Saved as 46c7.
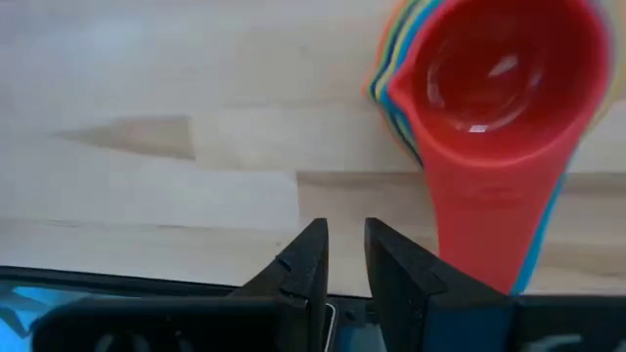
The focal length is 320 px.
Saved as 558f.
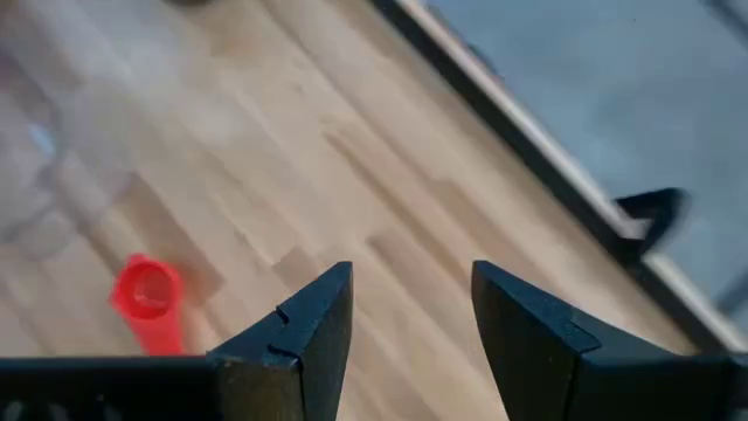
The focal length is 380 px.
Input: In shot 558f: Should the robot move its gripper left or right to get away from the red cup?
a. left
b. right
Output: b
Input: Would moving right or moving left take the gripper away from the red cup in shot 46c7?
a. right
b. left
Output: b
